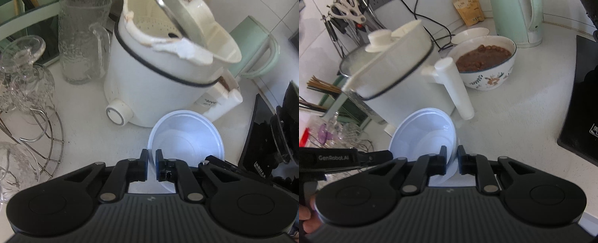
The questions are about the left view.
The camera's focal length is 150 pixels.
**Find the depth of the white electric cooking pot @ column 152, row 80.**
159 mm

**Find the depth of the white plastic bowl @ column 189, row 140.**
219 mm

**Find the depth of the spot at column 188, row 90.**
167 mm

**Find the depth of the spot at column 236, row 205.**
48 mm

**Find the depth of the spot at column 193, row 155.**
218 mm

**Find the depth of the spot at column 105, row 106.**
256 mm

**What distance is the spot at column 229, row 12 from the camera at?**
492 mm

